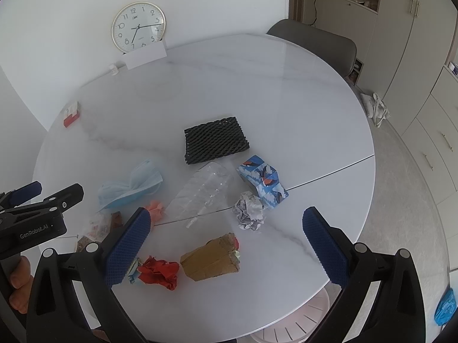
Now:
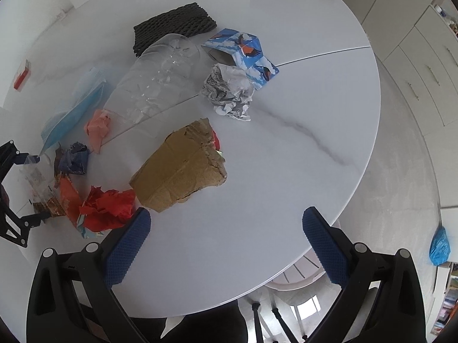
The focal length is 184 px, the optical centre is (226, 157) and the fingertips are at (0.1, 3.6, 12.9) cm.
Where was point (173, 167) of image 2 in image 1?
[209, 261]
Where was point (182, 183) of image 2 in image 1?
[213, 270]
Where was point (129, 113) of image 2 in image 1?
[180, 215]
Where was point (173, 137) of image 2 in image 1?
[212, 243]
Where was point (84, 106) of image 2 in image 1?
[141, 192]
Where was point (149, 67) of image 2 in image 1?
[199, 189]
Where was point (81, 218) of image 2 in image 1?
[137, 272]
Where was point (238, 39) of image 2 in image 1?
[262, 171]
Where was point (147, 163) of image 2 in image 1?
[193, 254]
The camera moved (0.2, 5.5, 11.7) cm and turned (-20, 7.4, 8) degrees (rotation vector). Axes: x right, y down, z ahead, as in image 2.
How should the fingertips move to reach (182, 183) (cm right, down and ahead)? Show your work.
Match in image 1: (213, 270)
Lens distortion: too large to triangulate
Depth by eye ≈ 13.9 cm
Right of the camera = (x - centre x) · depth / focal length = (182 - 226) · 13.9 / 184 = -3.3 cm
Down from the camera = (y - centre y) · depth / focal length = (183 - 157) · 13.9 / 184 = 2.0 cm
From the fingertips = (right, down, depth) - fingertips = (-3.3, 2.0, 13.9) - (0.1, 3.6, 12.9) = (-3.4, -1.6, 1.0) cm
Between the fingers? maybe
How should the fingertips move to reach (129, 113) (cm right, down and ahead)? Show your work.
Match in image 1: (180, 215)
Lens distortion: too large to triangulate
Depth by eye ≈ 15.9 cm
Right of the camera ≈ -9.5 cm
Down from the camera ≈ -4.4 cm
From the fingertips = (right, down, depth) - fingertips = (-9.5, -4.4, 15.9) - (0.1, 3.6, 12.9) = (-9.6, -8.0, 3.0) cm
Between the fingers? no
